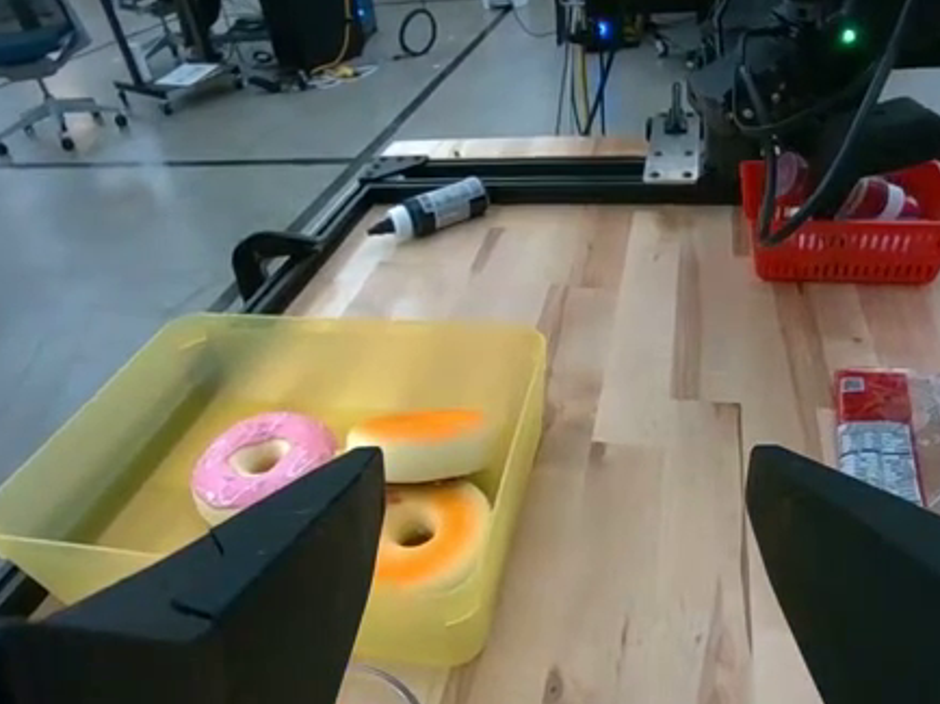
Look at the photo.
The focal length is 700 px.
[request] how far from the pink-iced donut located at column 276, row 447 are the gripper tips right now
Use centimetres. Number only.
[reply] 33.7
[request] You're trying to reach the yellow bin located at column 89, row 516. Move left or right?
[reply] left
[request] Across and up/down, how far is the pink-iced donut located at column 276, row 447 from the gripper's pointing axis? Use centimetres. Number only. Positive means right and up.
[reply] [-14.6, -13.9]
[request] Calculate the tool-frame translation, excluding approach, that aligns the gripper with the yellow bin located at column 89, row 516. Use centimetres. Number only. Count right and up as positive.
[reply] [-24.6, -16.7]
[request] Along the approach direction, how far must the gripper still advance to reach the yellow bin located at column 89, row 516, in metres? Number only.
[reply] 0.239
